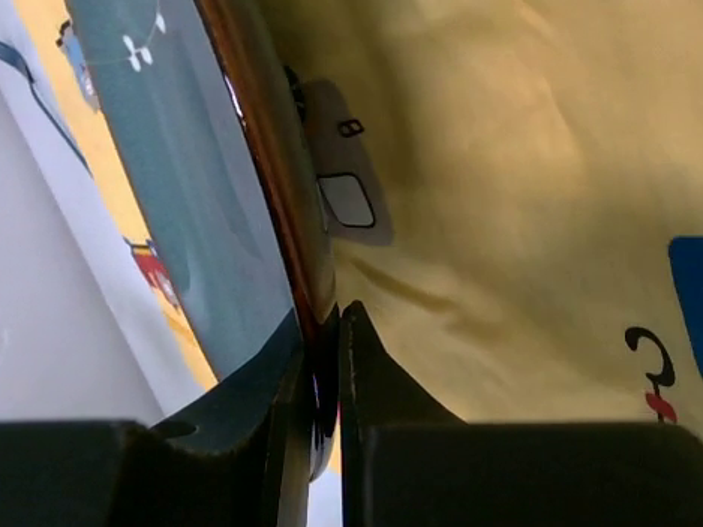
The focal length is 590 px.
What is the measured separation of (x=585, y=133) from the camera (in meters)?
0.105

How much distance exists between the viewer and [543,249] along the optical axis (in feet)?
0.415

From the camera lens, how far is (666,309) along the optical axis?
10.9 cm

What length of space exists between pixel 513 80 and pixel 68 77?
35.2cm

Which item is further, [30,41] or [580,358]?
[30,41]

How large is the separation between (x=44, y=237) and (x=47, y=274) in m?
0.043

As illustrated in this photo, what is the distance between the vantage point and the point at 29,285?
2.201 ft

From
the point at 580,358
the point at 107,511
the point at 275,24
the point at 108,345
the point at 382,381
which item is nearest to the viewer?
the point at 107,511

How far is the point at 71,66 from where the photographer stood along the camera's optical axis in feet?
1.178

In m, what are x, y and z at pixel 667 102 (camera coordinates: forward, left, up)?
(0.092, -0.050, 0.025)

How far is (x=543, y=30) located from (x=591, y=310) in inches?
2.28

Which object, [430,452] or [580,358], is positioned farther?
[580,358]

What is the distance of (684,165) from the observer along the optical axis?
94 millimetres

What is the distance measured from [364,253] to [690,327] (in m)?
0.095

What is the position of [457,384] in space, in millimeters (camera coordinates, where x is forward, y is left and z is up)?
(180, -32, -36)

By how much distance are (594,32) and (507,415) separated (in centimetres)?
10.8

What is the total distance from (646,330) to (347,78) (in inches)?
3.45

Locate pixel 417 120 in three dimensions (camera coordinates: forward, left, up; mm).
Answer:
(135, -15, 33)

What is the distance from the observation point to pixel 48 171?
61.5 cm

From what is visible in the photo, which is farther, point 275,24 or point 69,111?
point 69,111

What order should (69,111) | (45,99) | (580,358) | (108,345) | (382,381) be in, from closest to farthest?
(382,381), (580,358), (69,111), (45,99), (108,345)

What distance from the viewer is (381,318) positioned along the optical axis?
19.6 cm

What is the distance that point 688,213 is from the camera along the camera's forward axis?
0.319ft
